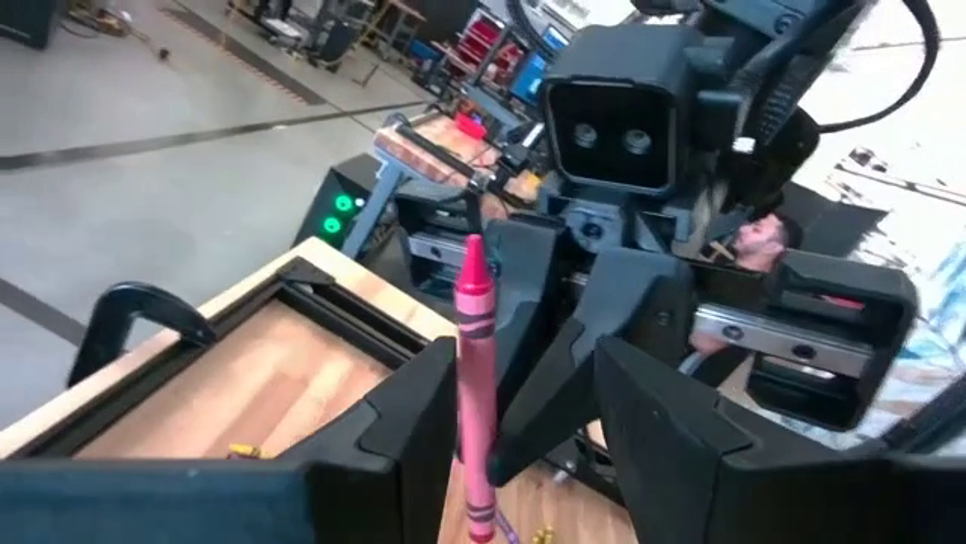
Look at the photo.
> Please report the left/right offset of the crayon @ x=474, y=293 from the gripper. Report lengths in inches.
left: 0.5 inches
